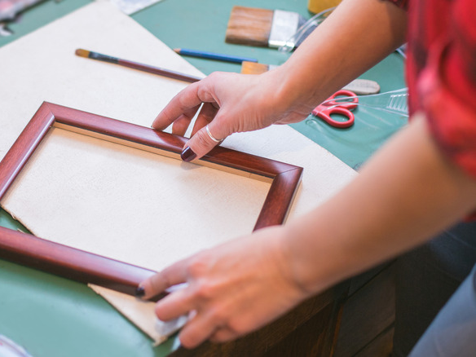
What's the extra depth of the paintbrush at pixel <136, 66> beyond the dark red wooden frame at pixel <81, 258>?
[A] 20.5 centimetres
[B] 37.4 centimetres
A
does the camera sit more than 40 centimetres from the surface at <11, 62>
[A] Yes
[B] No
A
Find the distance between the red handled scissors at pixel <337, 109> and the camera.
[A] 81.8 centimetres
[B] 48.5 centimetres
A
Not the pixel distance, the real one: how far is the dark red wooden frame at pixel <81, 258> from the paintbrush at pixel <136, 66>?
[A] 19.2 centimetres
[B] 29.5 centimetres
B
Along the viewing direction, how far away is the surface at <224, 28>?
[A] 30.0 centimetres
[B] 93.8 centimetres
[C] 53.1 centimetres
B
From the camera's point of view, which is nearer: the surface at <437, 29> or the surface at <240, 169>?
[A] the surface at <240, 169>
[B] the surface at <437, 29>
B
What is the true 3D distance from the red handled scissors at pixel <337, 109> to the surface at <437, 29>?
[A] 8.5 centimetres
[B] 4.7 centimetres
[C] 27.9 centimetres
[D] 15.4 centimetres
C
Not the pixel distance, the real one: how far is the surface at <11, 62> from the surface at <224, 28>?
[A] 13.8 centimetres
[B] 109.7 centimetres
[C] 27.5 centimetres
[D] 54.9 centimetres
C
